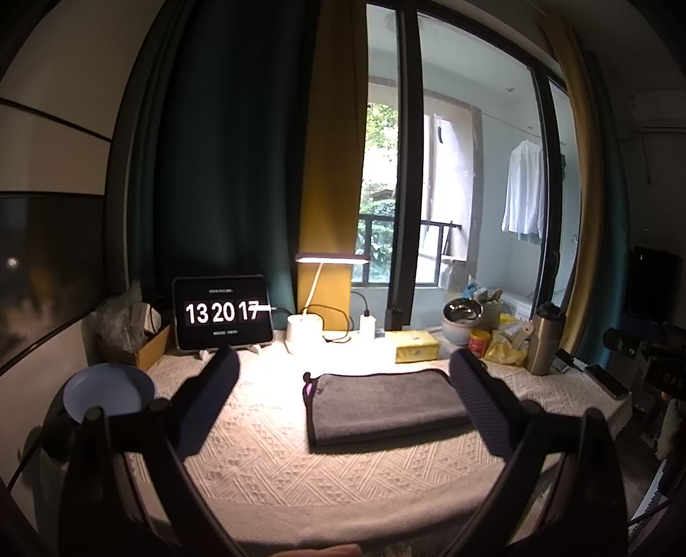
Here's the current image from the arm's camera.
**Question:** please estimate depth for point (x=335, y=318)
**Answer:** approximately 71.6 centimeters

